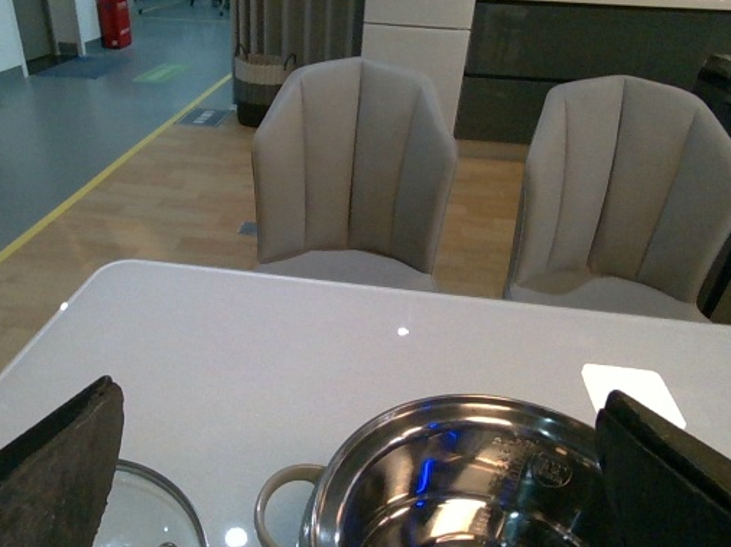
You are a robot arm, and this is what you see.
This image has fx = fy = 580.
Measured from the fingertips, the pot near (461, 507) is 14.4 inches away.
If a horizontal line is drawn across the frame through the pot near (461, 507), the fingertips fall above it.
